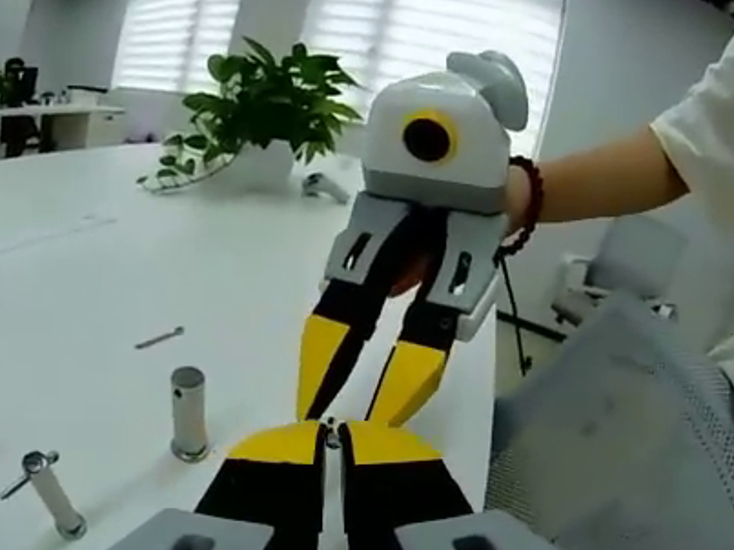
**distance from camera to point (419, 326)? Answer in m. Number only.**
0.159

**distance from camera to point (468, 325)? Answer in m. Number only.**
0.163

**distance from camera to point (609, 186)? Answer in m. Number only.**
0.264

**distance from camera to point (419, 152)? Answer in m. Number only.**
0.172

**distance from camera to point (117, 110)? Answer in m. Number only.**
2.497

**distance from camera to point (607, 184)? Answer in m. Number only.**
0.264

